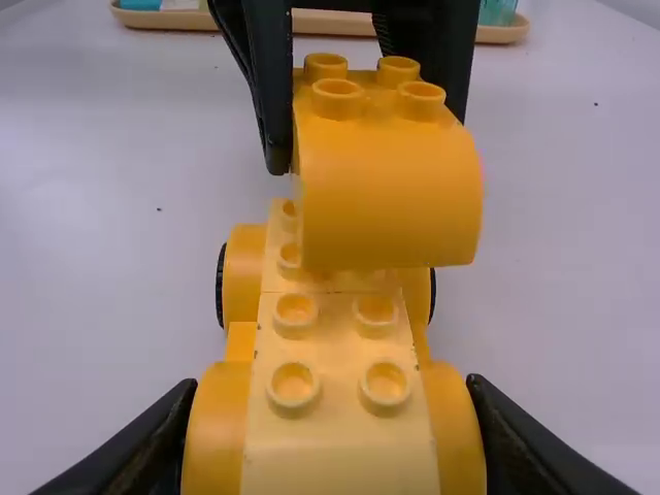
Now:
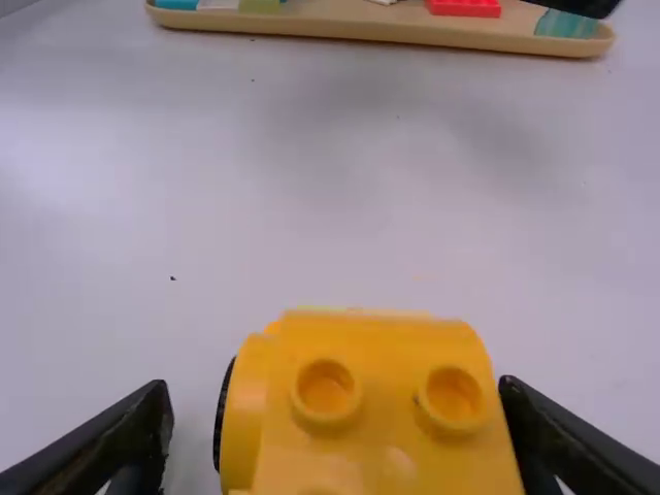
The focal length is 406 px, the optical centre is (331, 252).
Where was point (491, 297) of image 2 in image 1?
hidden
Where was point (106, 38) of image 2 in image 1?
[74, 38]
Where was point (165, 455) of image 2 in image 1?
on the gripper
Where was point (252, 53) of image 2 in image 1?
[212, 47]
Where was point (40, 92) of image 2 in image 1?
[17, 83]
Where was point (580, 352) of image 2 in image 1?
[489, 248]
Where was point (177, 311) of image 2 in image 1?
[164, 238]
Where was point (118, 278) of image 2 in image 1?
[110, 219]
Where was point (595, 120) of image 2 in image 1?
[513, 90]
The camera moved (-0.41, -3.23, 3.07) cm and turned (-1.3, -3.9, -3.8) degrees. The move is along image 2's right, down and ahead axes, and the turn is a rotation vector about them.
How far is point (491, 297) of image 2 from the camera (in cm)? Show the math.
Same point in image 1: hidden, so can't triangulate
Estimated depth ≈ 14.1 cm
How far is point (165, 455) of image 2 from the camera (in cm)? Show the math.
Same point in image 1: it moves with the camera, so can't triangulate
Estimated depth ≈ 9.1 cm
